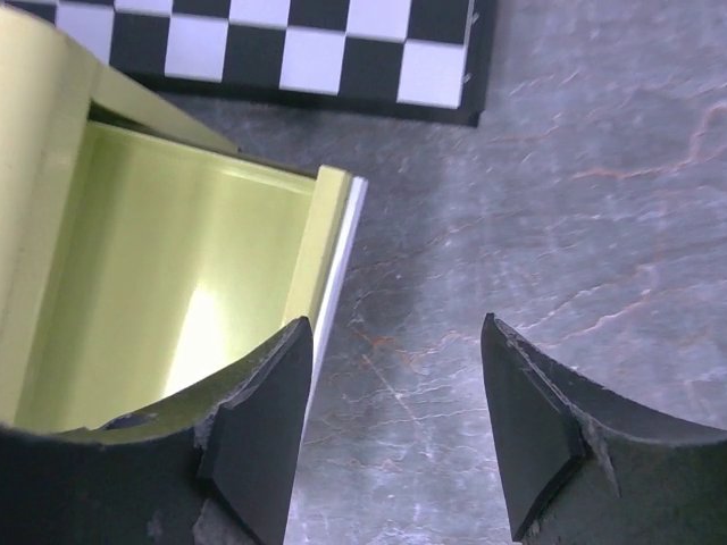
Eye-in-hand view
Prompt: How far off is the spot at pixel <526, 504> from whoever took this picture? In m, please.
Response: 0.10 m or so.

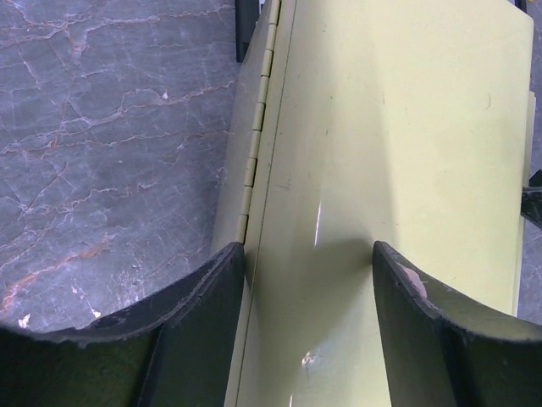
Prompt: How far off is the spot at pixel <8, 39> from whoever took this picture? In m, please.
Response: 0.30 m or so.

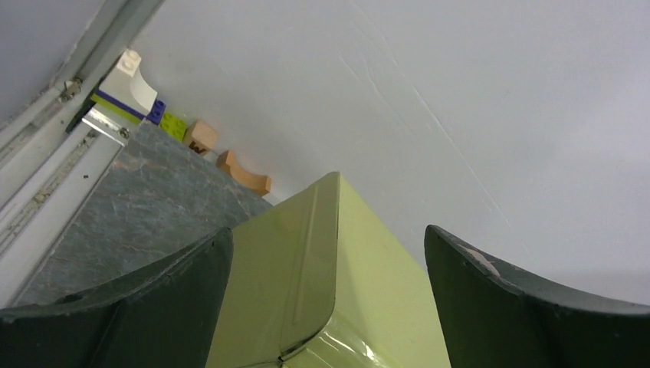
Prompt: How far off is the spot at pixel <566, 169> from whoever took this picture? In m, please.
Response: 0.45 m or so.

